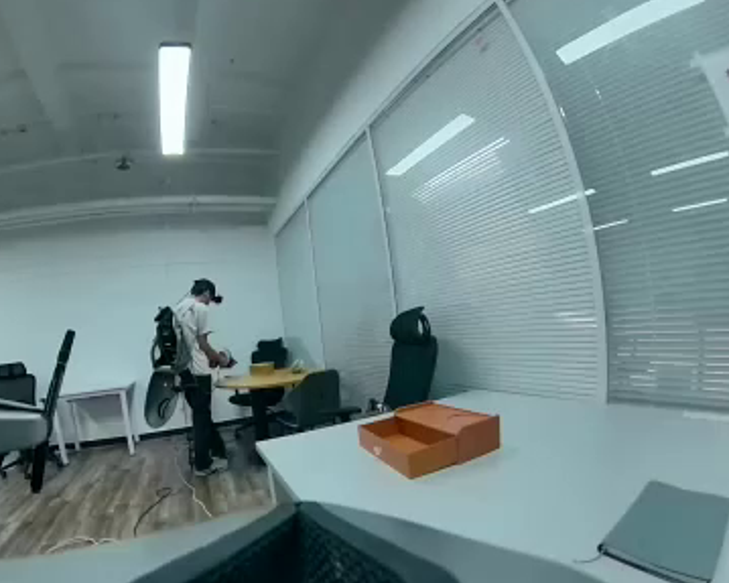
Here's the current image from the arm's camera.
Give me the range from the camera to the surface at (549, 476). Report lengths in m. 0.503m from the camera.
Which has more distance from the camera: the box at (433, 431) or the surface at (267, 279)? the surface at (267, 279)
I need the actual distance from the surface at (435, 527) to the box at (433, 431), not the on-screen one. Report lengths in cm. Just about 30.6cm.
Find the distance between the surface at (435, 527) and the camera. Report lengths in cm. About 39.0cm.
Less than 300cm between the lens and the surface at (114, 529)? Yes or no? yes
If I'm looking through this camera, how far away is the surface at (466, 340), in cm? Maybe 145.2cm.
